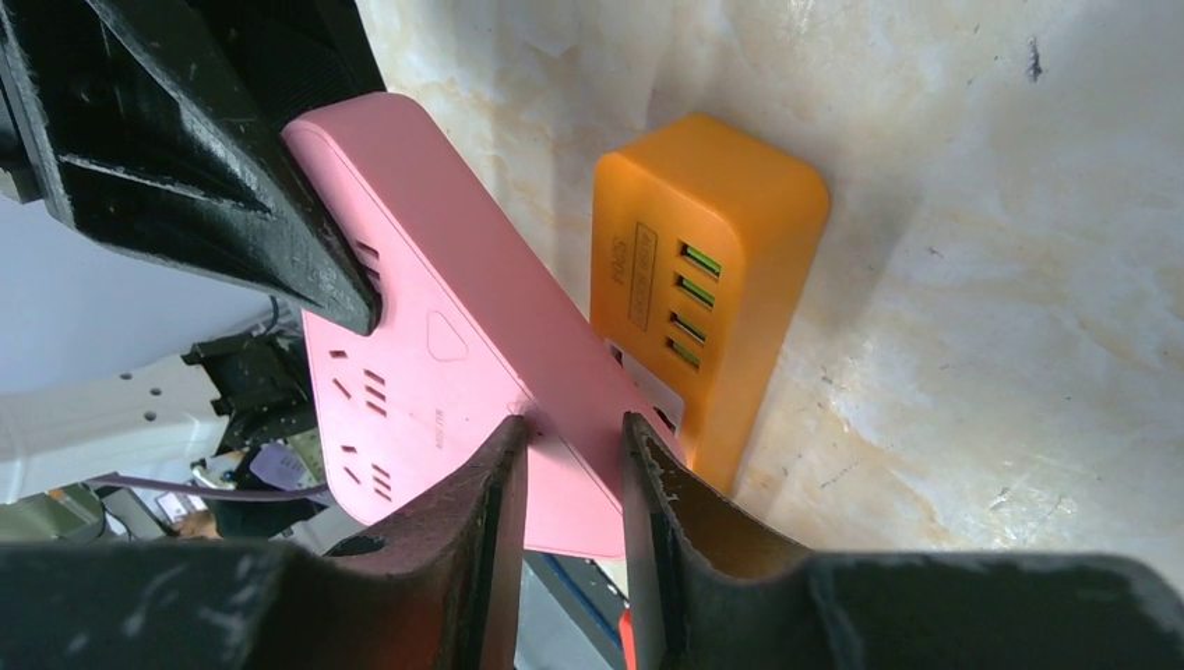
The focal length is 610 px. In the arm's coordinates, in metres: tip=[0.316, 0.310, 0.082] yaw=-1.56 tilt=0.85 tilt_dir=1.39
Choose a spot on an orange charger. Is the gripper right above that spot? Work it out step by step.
Orange charger: pixel (708, 203)
Where the gripper would land: (576, 422)
Error right in the image ≈ 0.007 m
Error up in the image ≈ 0.052 m
Image right, in the arm's axes = (cos(yaw), sin(yaw)) = (cos(-1.56), sin(-1.56)) = (0.011, -1.000)
Image up, in the arm's axes = (-sin(yaw), cos(yaw)) = (1.000, 0.011)
Move = error right · image right + error up · image up = 0.007 · (0.011, -1.000) + 0.052 · (1.000, 0.011) = (0.052, -0.006) m
Goal = tip + move = (0.316, 0.310) + (0.052, -0.006) = (0.368, 0.304) m
Distance to move = √(0.052² + (-0.006)²) = 0.052 m
Lined up (within 0.02 m)? 0.052 ≥ 0.02, so no
